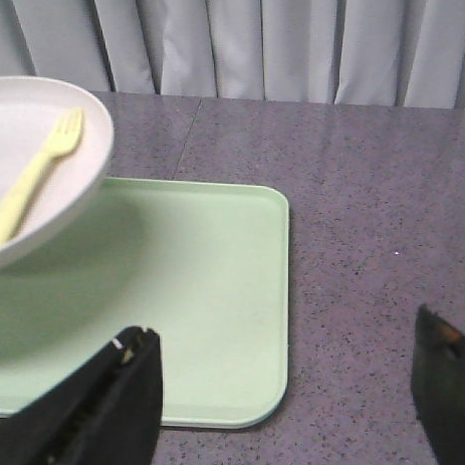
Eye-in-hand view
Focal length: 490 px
Which vertical line of a 3x3 composition grid lies farther from the fork at column 1, row 224: right or left? -> right
Left or right: which direction should I push the plate at column 6, row 113 to close its gap with the photo's centre line? -> right
